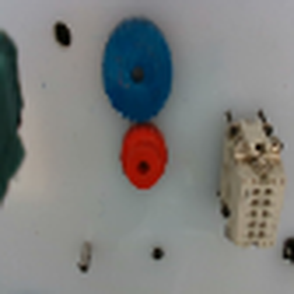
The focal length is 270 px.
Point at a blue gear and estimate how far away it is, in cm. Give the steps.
Location: (138, 68)
Endpoints: (136, 19), (136, 120)
Apparent size = 120 - 19 = 101 px
Physical size ≈ 11.8 cm
Depth = focal length * physical size / apparent size = 270 * 11.8 / 101 = 31.5 cm
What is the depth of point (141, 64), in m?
0.29
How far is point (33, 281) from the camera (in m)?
0.44
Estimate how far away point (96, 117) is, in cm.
34.1
